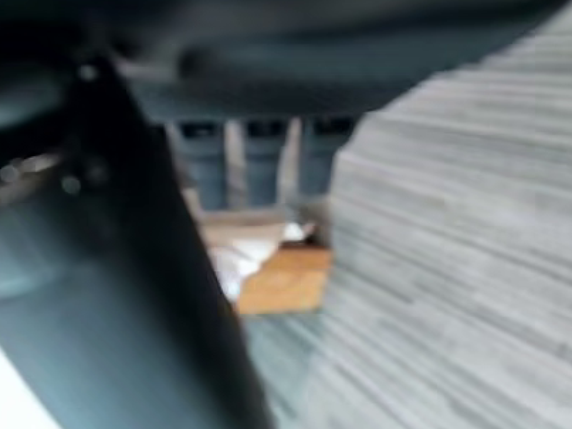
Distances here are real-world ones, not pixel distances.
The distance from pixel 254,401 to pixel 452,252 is 791 mm.
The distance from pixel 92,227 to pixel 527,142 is 756 mm.
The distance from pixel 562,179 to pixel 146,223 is 730 mm.
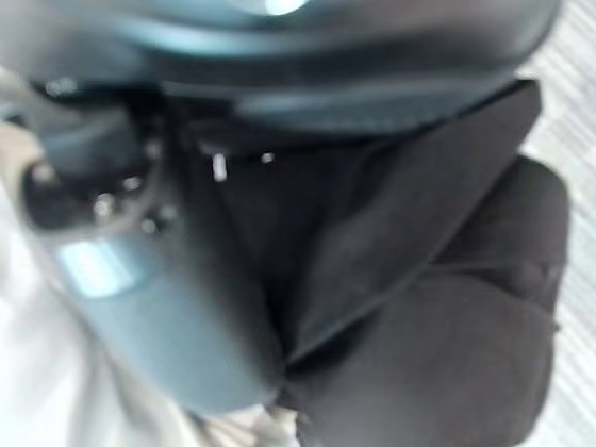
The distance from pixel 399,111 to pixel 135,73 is 52 mm.
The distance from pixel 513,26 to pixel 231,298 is 74 mm.
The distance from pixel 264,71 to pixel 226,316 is 52 mm.
